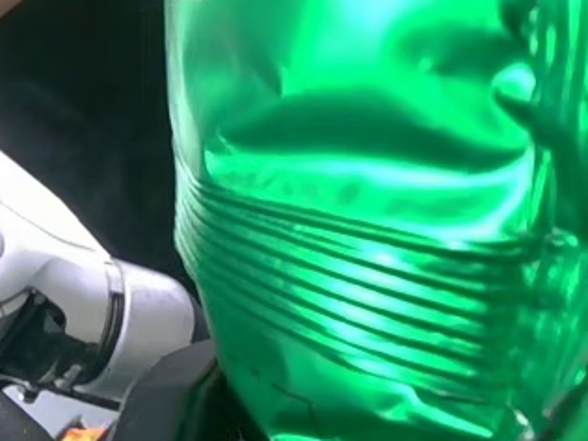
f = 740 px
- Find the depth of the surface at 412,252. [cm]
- about 6.1 cm
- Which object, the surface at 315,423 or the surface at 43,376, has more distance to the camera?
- the surface at 43,376
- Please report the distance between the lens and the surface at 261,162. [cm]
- about 7.0 cm
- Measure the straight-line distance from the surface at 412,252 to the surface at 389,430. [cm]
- about 1.6 cm
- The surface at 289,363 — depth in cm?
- about 6.7 cm
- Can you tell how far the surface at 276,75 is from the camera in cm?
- about 6.8 cm
